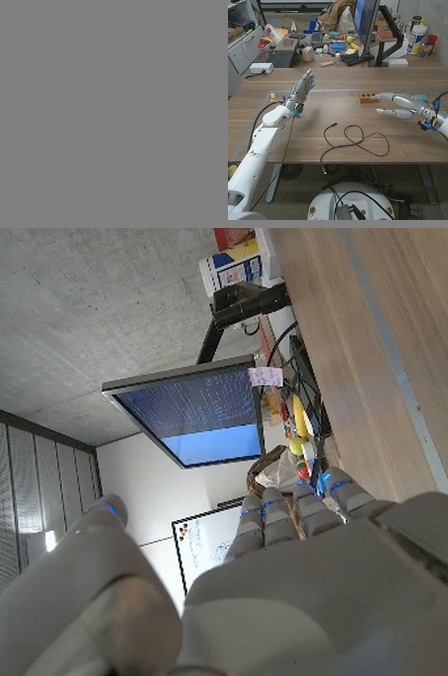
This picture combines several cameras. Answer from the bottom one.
| lens-to-spot at pixel (106,476) distance | 2.64 metres. |
| the spot at pixel (198,487) depth estimate | 2.50 metres. |
| the spot at pixel (342,434) vs the spot at pixel (104,487) farther | The spot at pixel (104,487). |
| the spot at pixel (164,501) depth value | 2.53 metres. |
| the spot at pixel (307,265)/the spot at pixel (37,545) farther from lens | The spot at pixel (37,545). |
